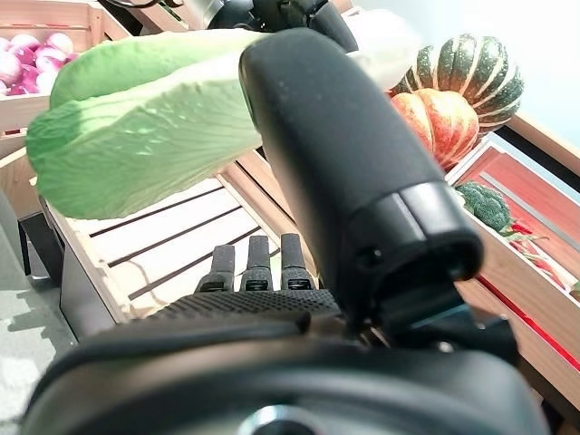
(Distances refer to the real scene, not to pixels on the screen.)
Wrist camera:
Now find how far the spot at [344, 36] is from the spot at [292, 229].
42.1cm

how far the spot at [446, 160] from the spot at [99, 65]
47.0cm

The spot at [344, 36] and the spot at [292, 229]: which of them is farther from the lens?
the spot at [292, 229]

